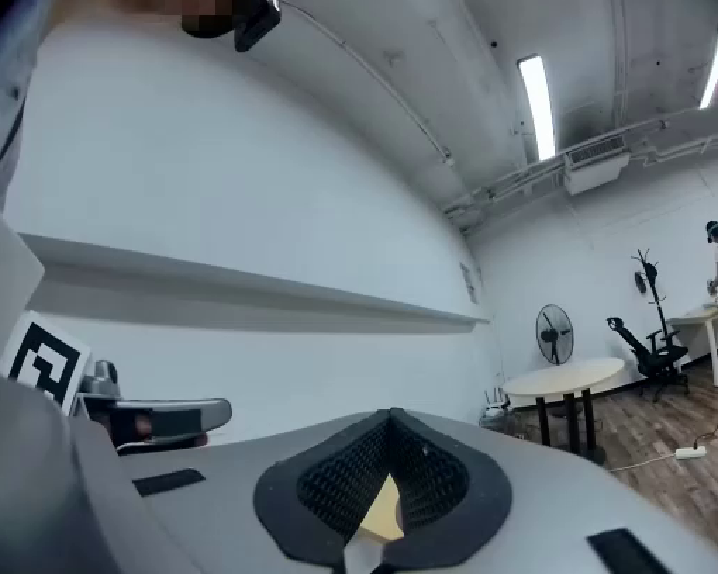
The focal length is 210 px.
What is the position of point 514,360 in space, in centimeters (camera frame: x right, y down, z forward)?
(223.7, 104.7, 247.4)

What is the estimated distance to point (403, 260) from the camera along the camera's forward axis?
56.08 inches

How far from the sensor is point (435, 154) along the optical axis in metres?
2.020

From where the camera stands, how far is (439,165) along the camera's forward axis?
7.050ft

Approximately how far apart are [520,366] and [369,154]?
3.253 metres

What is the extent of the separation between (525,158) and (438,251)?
5.963 ft

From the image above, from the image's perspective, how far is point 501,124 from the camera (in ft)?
5.518

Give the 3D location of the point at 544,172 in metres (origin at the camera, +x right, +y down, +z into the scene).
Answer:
(2.447, -1.643, 2.100)

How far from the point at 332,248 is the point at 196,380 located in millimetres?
739

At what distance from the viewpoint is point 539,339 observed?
206.7 cm

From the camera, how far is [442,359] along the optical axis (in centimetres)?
167.8

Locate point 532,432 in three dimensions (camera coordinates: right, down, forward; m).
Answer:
(1.995, 1.681, 1.648)

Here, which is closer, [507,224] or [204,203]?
[204,203]

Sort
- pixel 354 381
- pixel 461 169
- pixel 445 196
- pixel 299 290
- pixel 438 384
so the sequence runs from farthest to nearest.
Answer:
pixel 445 196, pixel 461 169, pixel 438 384, pixel 354 381, pixel 299 290

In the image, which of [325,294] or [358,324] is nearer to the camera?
[325,294]

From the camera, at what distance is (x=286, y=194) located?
89.9 centimetres

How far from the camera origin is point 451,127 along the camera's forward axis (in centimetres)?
180.3

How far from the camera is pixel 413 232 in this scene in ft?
5.724

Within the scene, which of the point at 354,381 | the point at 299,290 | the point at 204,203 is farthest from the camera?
the point at 354,381

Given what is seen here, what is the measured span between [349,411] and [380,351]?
401 mm

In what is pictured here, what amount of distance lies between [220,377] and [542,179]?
150.50 inches

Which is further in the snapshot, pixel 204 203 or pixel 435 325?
pixel 435 325

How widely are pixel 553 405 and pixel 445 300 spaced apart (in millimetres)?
2451
